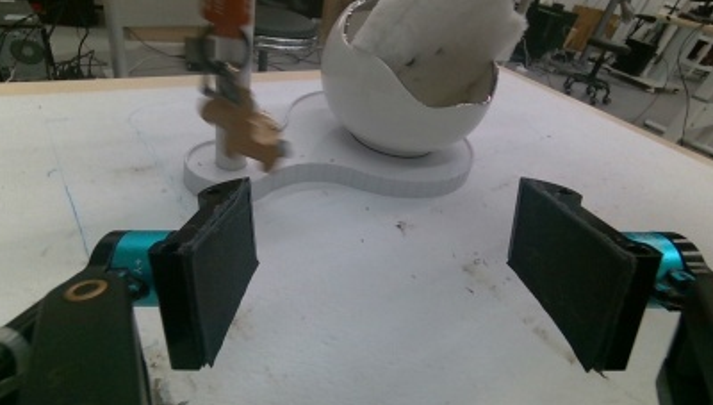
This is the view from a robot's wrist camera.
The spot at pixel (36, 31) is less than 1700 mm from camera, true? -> Yes
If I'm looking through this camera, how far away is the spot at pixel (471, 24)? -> 264 mm
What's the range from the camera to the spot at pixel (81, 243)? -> 193 mm
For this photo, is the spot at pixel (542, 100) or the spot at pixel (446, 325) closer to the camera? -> The spot at pixel (446, 325)
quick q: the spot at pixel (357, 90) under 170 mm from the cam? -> No
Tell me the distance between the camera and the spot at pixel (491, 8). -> 256 mm
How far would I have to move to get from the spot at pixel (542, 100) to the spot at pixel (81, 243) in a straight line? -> 615 mm
